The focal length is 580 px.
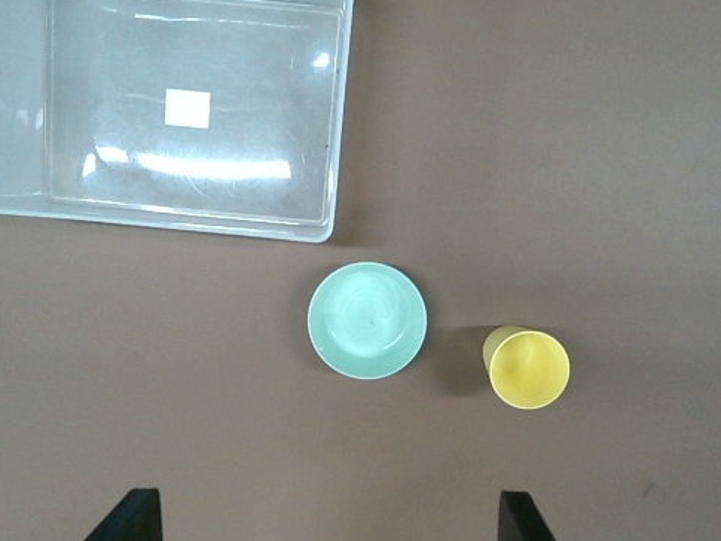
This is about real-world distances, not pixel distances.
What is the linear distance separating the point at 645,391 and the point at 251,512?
465 mm

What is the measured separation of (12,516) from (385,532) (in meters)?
0.432

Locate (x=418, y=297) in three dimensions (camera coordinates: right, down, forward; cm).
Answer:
(6.1, 2.9, 60.5)

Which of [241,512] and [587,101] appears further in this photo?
[241,512]

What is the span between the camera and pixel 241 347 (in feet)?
2.051

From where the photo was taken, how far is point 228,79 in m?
0.598

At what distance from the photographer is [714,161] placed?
23.75 inches

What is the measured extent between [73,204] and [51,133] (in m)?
0.075

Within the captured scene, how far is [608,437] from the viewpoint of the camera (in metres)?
0.633

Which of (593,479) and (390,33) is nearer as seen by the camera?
(390,33)

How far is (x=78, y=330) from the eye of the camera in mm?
624

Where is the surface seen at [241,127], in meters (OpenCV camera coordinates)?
(-0.122, -0.147, 0.603)

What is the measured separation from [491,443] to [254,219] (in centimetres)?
35.9

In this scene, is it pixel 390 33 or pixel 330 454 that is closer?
pixel 390 33

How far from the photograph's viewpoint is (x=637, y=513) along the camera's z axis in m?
0.641

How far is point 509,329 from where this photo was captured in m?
0.589

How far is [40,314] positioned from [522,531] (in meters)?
0.629

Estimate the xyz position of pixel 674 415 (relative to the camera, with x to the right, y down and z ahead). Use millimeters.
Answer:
(352, 163, 630)

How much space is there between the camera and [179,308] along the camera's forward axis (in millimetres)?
621

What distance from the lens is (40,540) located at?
649 millimetres

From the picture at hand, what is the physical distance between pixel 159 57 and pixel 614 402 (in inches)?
23.89
